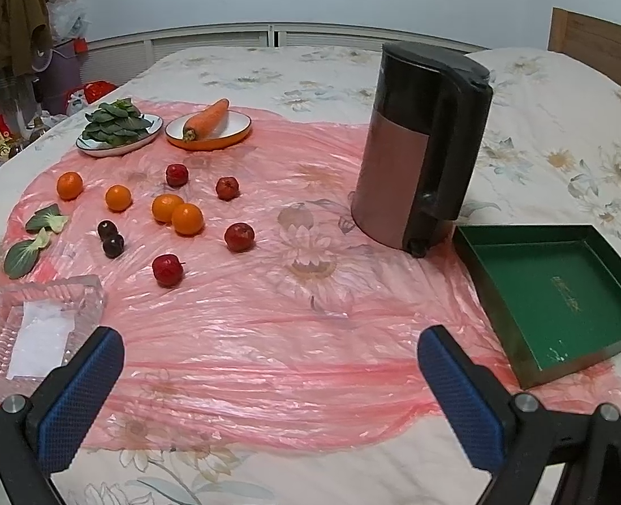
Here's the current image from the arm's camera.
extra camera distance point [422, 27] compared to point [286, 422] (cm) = 148.4
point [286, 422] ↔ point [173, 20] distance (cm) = 225.5
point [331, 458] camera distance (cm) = 21.8
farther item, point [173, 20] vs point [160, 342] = point [173, 20]
